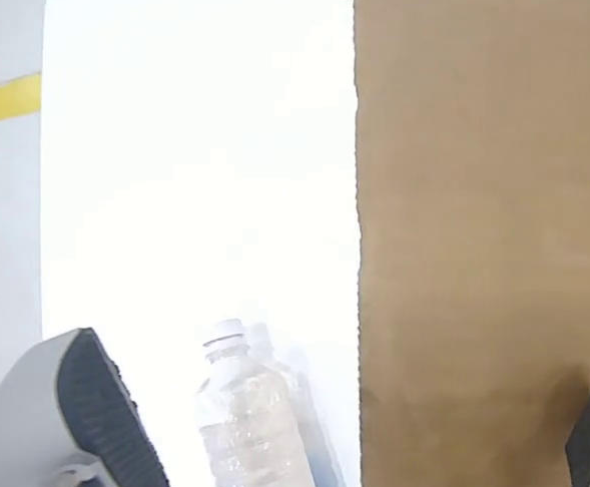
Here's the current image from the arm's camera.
What's the distance to the spot at pixel (529, 450) from the camera position (m)? Leave out the unit.
Answer:
0.115
What's the camera depth reading for the spot at pixel (261, 267) (m)? Leave out the unit.
Answer:
0.364
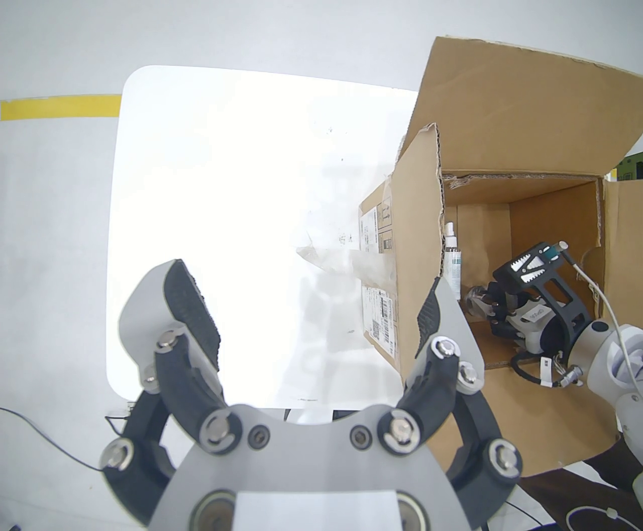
What's the distance to the desk at (226, 200) from the camera position (m)? Leave out the unit.
Answer:
0.411
What's the camera depth reading for the spot at pixel (213, 14) (m)? Leave out the unit.
Answer:
0.959
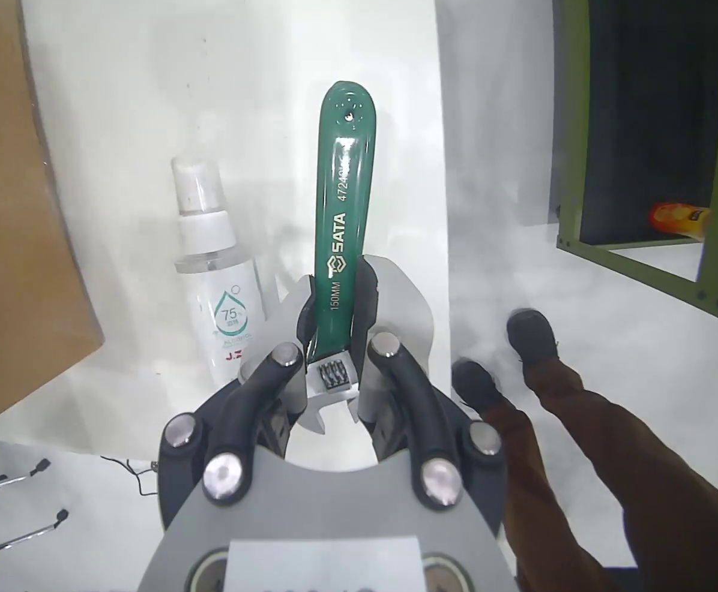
What's the distance to the green metal rack at (627, 125) from the camera position (m)? Leave out the unit.
Answer:
0.516
What's the camera depth reading for the green-handled adjustable wrench at (344, 216) (m)? Leave out the unit.
Answer:
0.115
